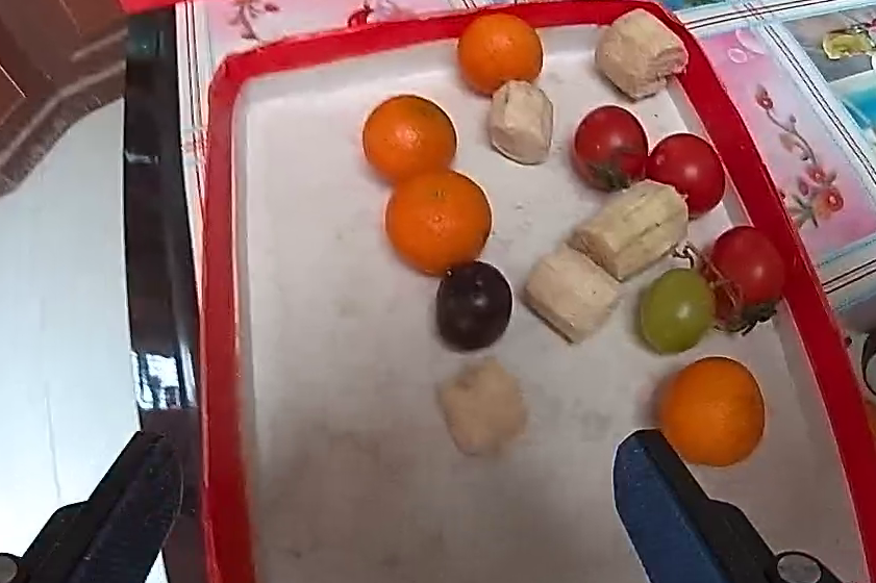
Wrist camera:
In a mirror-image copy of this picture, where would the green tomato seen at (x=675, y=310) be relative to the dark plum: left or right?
left
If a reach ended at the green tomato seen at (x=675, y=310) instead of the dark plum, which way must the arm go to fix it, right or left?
left
